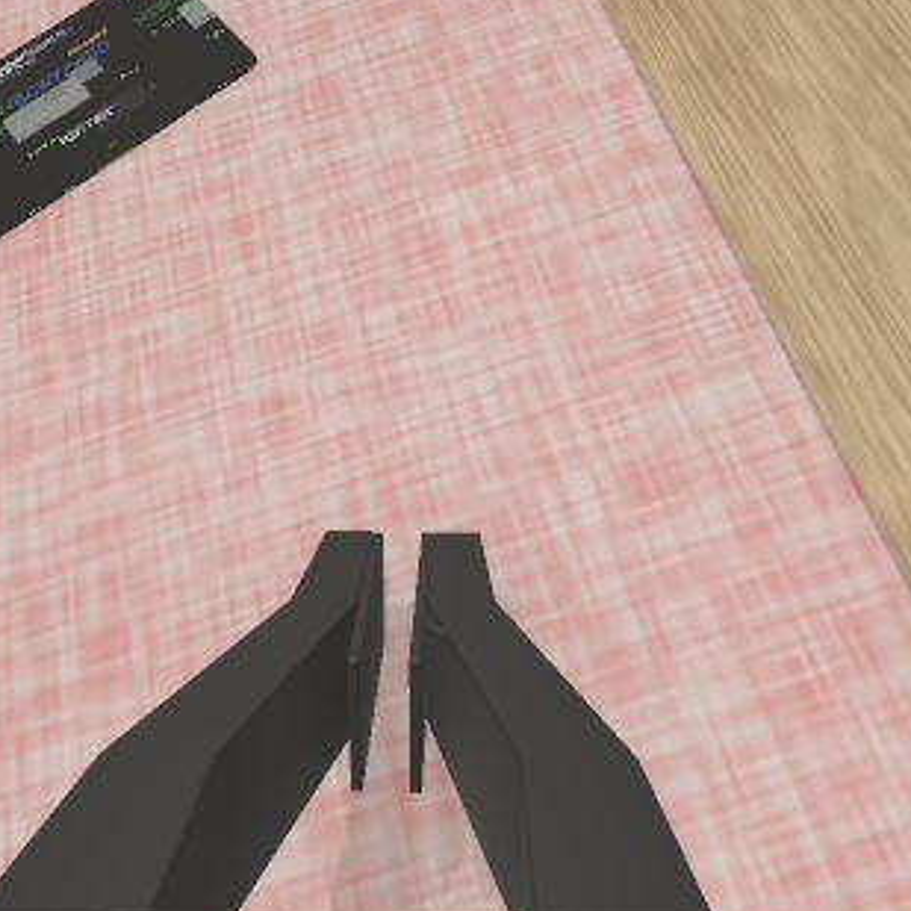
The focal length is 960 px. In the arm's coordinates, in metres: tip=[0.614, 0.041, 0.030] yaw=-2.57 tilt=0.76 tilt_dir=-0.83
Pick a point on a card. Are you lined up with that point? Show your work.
Card: pixel (63, 107)
Where the gripper would land if lowered vertically: (416, 602)
Offset right in the image ≈ -0.094 m
Offset up in the image ≈ 0.124 m
Image right, in the arm's axes = (cos(yaw), sin(yaw)) = (cos(-2.57), sin(-2.57)) = (-0.841, -0.541)
Image up, in the arm's axes = (-sin(yaw), cos(yaw)) = (0.541, -0.841)
Move = offset right · image right + offset up · image up = -0.094 · (-0.841, -0.541) + 0.124 · (0.541, -0.841) = (0.146, -0.053) m
Goal = tip + move = (0.614, 0.041) + (0.146, -0.053) = (0.760, -0.012) m
Length of the move = √(0.146² + (-0.053)²) = 0.155 m
Lined up (within 0.02 m)? 0.155 ≥ 0.02, so no
